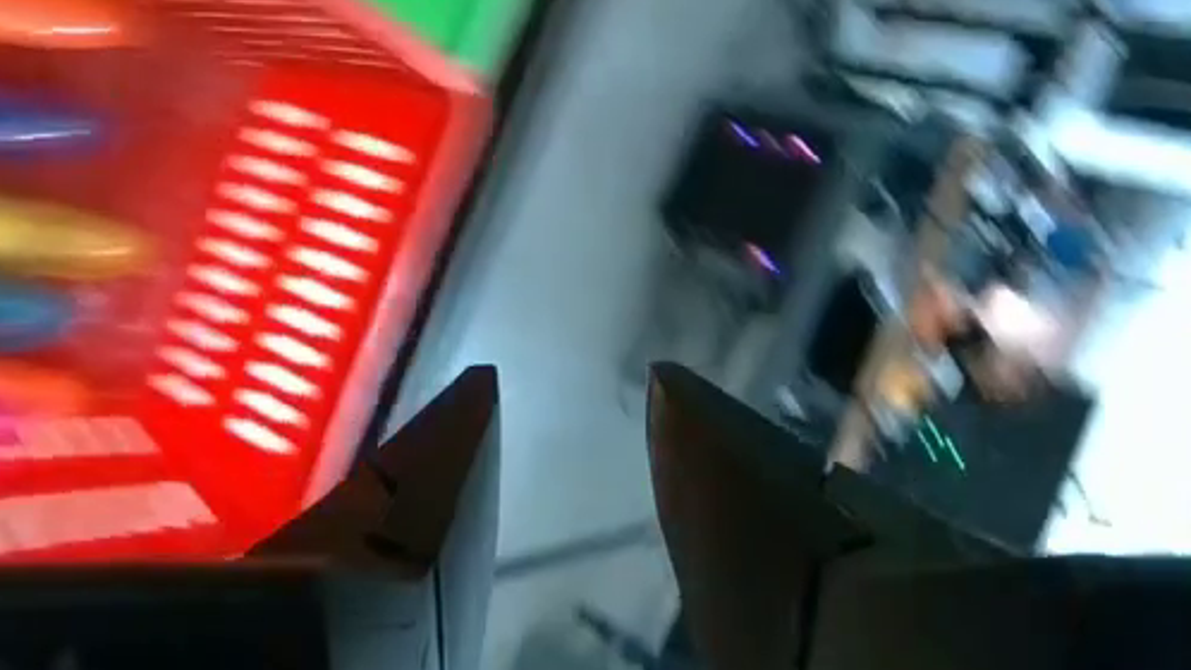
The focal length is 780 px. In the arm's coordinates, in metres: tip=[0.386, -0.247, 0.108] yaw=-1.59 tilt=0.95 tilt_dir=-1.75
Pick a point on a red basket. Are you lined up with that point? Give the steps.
Red basket: at (292, 151)
Going straight down, the gripper lands at: (135, 206)
Gap right in the picture ≈ 0.031 m
Gap up in the picture ≈ 0.007 m
Picture right, in the arm's axes = (cos(yaw), sin(yaw)) = (cos(-1.59), sin(-1.59)) = (-0.019, -1.000)
Picture up, in the arm's axes = (-sin(yaw), cos(yaw)) = (1.000, -0.019)
Move = gap right × picture right + gap up × picture up = 0.031 × (-0.019, -1.000) + 0.007 × (1.000, -0.019) = (0.006, -0.031) m
Target = tip + move = (0.386, -0.247) + (0.006, -0.031) = (0.392, -0.278) m
Distance to move = √(0.006² + (-0.031)²) = 0.032 m
Lined up (within 0.02 m)? 0.032 ≥ 0.02, so no
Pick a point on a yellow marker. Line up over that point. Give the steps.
Yellow marker: at (39, 238)
Going straight down, the gripper lands at: (135, 206)
Gap right in the picture ≈ -0.023 m
Gap up in the picture ≈ 0.004 m
Picture right, in the arm's axes = (cos(yaw), sin(yaw)) = (cos(-1.59), sin(-1.59)) = (-0.019, -1.000)
Picture up, in the arm's axes = (-sin(yaw), cos(yaw)) = (1.000, -0.019)
Move = gap right × picture right + gap up × picture up = -0.023 × (-0.019, -1.000) + 0.004 × (1.000, -0.019) = (0.004, 0.023) m
Target = tip + move = (0.386, -0.247) + (0.004, 0.023) = (0.390, -0.224) m
Distance to move = √(0.004² + 0.023²) = 0.023 m
Already lined up (within 0.02 m)? 0.023 ≥ 0.02, so no
